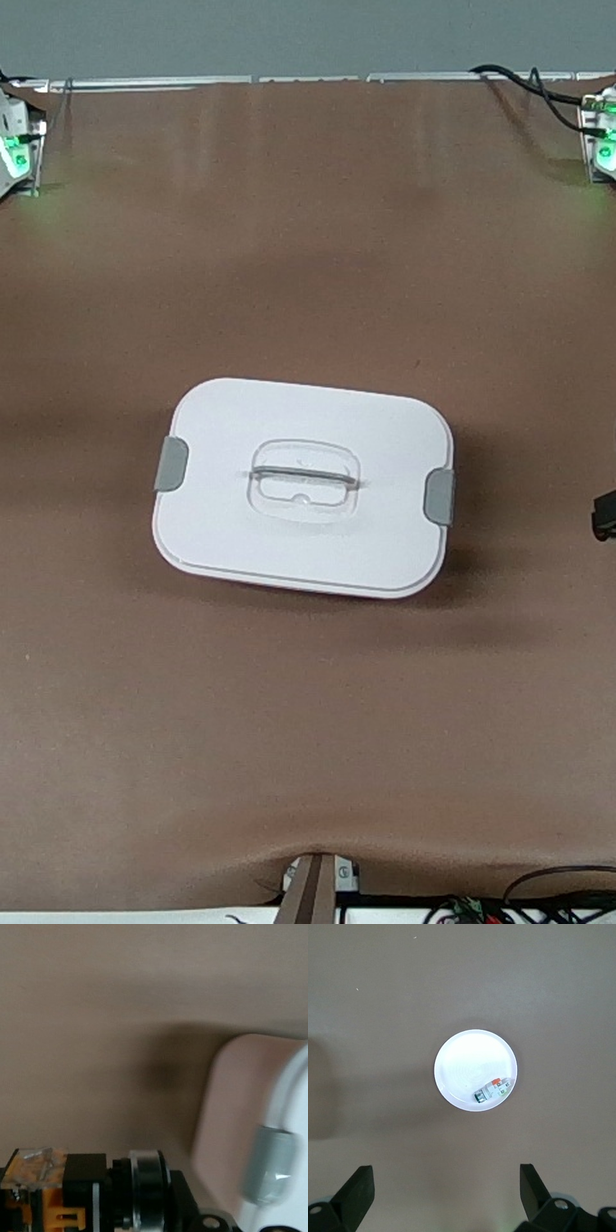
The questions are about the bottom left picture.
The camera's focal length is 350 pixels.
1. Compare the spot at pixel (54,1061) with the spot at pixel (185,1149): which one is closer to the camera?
the spot at pixel (54,1061)
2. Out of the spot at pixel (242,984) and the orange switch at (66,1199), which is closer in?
the orange switch at (66,1199)
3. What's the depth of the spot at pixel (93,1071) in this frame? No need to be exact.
around 0.38 meters
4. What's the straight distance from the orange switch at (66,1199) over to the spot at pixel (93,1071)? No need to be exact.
around 0.27 meters
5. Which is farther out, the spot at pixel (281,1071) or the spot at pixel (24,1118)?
the spot at pixel (24,1118)
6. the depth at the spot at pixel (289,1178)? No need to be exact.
around 0.30 meters
